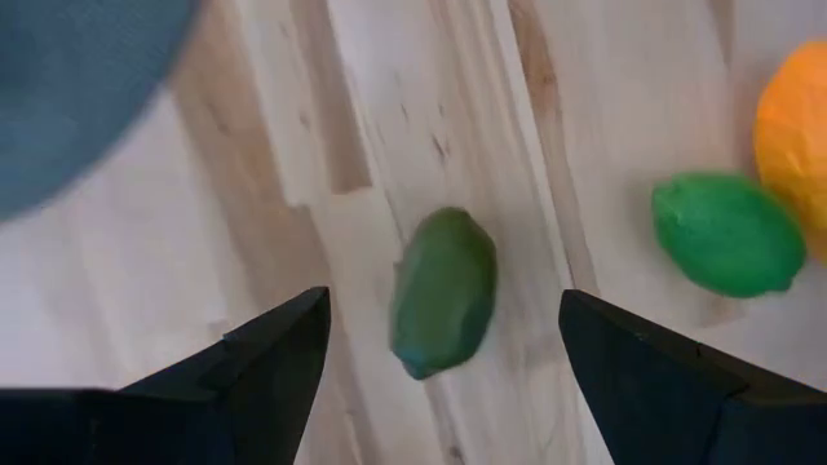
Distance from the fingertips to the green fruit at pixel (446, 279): 0.066 m.
